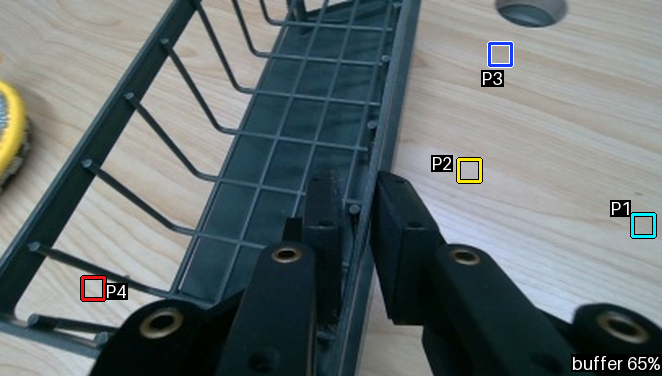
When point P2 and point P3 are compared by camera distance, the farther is point P3.
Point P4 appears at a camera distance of one hundred ninety-two millimetres.
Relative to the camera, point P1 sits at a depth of one hundred eighty millimetres.
